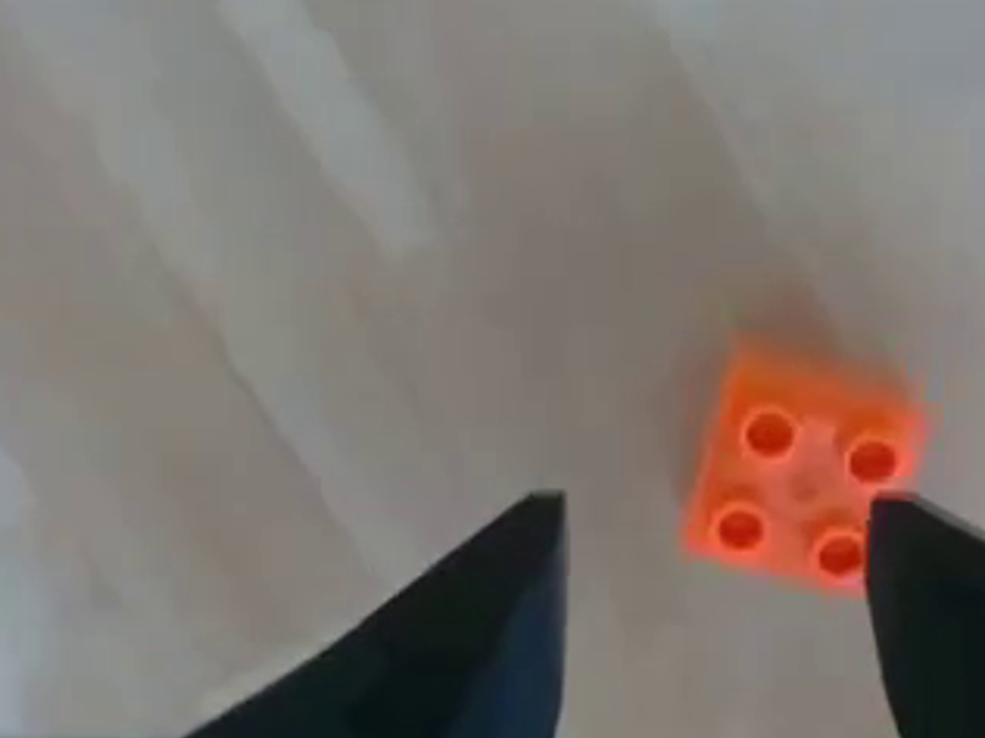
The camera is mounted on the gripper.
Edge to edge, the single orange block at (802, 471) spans three centimetres.
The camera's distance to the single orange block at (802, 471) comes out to sixteen centimetres.
